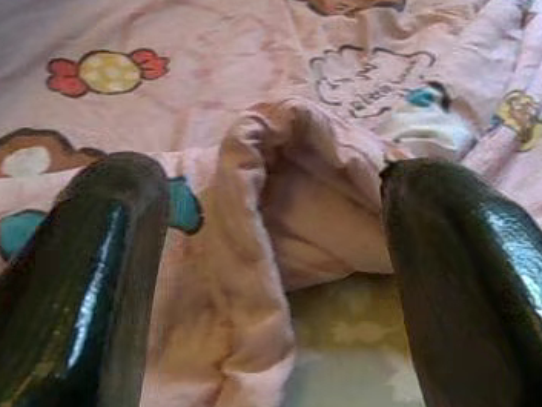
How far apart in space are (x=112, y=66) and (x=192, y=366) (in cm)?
34.0

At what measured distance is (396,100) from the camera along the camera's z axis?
0.577m

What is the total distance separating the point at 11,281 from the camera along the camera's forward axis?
65 mm

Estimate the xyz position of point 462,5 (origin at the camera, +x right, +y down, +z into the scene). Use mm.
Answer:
(237, -245, 741)

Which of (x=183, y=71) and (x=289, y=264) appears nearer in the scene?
(x=289, y=264)

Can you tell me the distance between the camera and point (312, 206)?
1.447 feet

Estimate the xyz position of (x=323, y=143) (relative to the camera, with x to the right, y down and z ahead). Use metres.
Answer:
(0.035, -0.041, 0.419)

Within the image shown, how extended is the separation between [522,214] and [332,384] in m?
0.369

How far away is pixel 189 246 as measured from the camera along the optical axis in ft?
1.378

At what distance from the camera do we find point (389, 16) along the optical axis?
73.2 centimetres

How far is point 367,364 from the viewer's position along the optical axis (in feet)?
1.428

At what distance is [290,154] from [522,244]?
1.182ft

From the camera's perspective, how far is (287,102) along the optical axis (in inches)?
16.23

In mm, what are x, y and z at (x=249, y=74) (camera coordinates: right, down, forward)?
(-24, -135, 627)

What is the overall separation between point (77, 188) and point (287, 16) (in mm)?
681

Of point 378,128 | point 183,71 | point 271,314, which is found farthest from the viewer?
point 183,71

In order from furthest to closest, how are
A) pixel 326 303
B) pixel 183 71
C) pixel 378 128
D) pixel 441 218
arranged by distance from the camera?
pixel 183 71 → pixel 378 128 → pixel 326 303 → pixel 441 218

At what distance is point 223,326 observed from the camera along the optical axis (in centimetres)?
41.0

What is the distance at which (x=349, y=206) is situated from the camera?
1.439 feet

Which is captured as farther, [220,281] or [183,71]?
[183,71]

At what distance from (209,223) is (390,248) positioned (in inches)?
12.68

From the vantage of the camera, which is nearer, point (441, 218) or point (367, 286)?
point (441, 218)

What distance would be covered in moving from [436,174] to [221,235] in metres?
0.330
